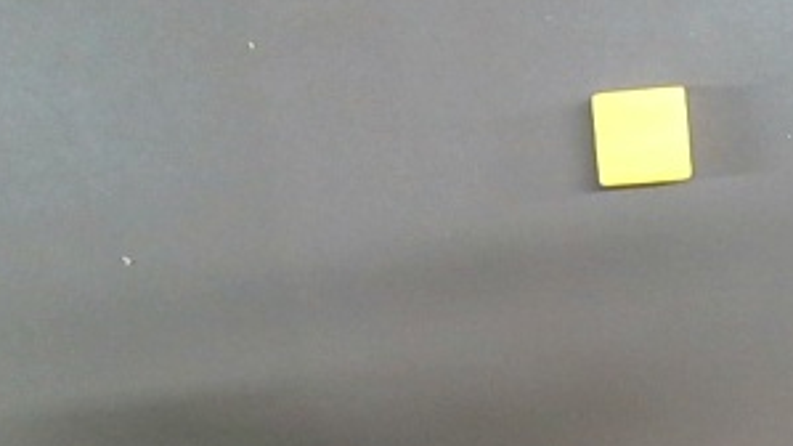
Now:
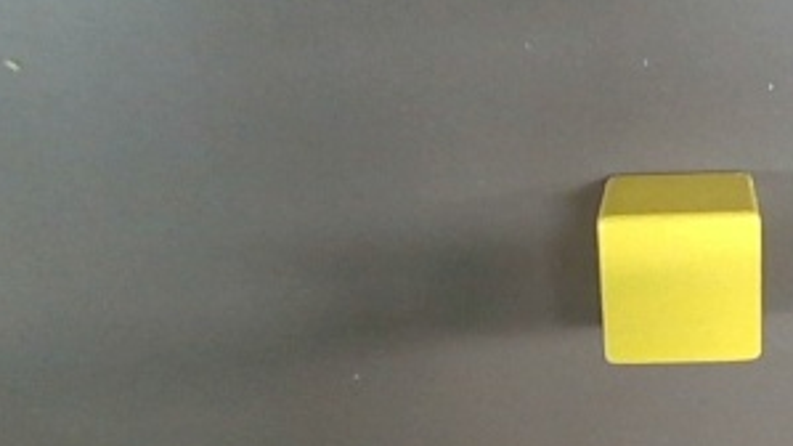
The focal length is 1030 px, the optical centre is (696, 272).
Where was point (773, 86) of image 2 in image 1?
[692, 31]
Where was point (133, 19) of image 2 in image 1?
[317, 11]
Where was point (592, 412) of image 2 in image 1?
[592, 251]
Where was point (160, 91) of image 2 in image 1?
[329, 53]
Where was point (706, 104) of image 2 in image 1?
[653, 44]
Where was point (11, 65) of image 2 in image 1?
[243, 42]
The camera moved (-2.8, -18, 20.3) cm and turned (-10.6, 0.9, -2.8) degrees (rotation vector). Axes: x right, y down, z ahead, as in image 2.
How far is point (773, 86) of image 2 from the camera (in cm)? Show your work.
Match in image 1: (692, 31)
Lens distortion: small
Without the rotation = (692, 31) rotated by (10.6, -0.9, 2.8) degrees = (692, -182)
Shift in y = -182 - 86 = -268 px
Pixels from centre = -182 - 272 = -454 px
Depth = (focal length * move down - pixels from centre * move ahead) / shift = (1030 * (-18) - (-454) * 20.3) / (-268) = (-18540 - (-9216.2)) / (-268) = -9323.8 / (-268) = 34.8 cm
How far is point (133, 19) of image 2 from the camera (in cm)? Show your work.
Match in image 1: (317, 11)
Lens distortion: small
Without the rotation = (317, 11) rotated by (10.6, -0.9, 2.8) degrees = (290, -227)
Shift in y = -227 - 19 = -246 px
Pixels from centre = -227 - 272 = -499 px
Depth = (focal length * move down - pixels from centre * move ahead) / shift = (1030 * (-18) - (-499) * 20.3) / (-246) = (-18540 - (-10129.7)) / (-246) = -8410.3 / (-246) = 34.2 cm
